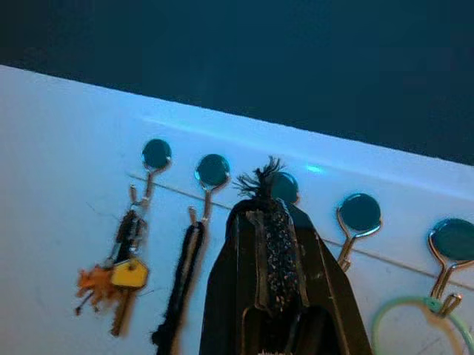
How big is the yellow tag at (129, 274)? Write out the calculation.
Real span ~ 1.6 cm
Endpoints: (127, 287), (132, 258)
Apparent span = sqrt((132 - 127)**2 + (287 - 258)**2) = 29 px
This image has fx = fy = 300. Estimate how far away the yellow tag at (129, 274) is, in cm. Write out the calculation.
Distance = focal length * real span / apparent span = 300 * 1.6 / 29 = 16.6 cm
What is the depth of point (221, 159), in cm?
16.7
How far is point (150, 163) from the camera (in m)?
0.187
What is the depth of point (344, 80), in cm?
15.6
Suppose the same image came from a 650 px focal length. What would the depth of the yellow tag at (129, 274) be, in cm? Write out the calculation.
Distance = focal length * real span / apparent span = 650 * 1.6 / 29 = 35.9 cm
